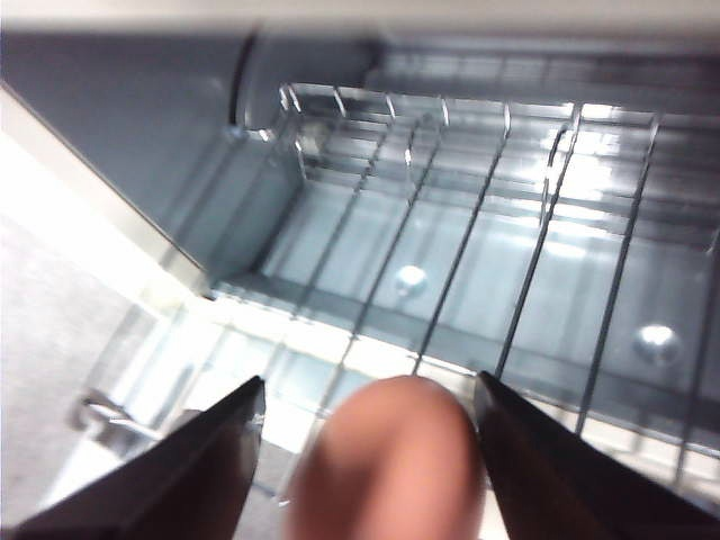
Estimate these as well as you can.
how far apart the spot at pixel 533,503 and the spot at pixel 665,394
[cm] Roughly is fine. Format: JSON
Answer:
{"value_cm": 11}
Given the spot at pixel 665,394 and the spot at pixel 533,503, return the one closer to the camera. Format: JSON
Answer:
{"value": "spot at pixel 533,503"}
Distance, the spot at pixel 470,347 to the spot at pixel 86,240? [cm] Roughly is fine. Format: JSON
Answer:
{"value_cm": 15}
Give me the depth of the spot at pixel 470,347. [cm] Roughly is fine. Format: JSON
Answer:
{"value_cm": 20}
